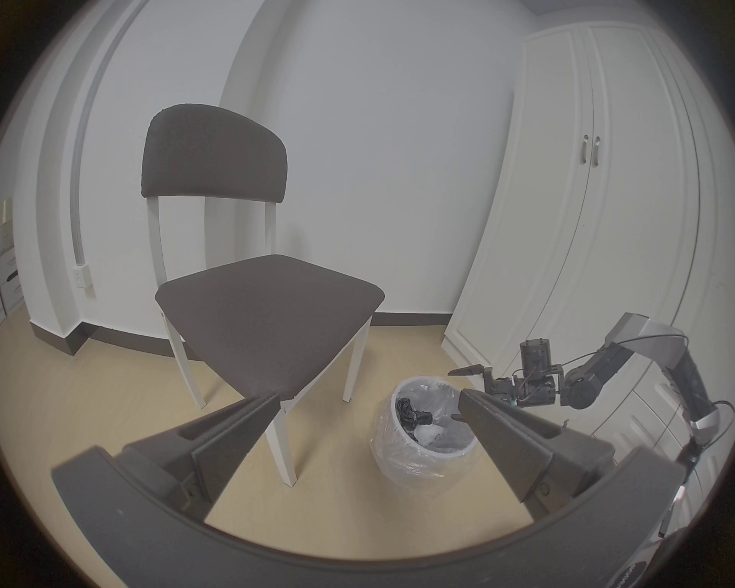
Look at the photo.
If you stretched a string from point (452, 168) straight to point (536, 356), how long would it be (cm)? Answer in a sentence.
In the real scene, point (452, 168) and point (536, 356) are separated by 92.4 centimeters, point to point.
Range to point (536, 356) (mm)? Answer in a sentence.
Point (536, 356) is at a depth of 276 millimeters.
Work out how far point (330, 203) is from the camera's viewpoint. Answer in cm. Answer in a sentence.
The depth of point (330, 203) is 77.4 centimeters.
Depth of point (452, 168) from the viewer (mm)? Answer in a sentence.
Looking through the camera, point (452, 168) is about 829 millimeters away.
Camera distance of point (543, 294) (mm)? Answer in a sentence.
Along the camera's viewing axis, point (543, 294) is 546 millimeters out.
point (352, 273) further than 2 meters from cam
no
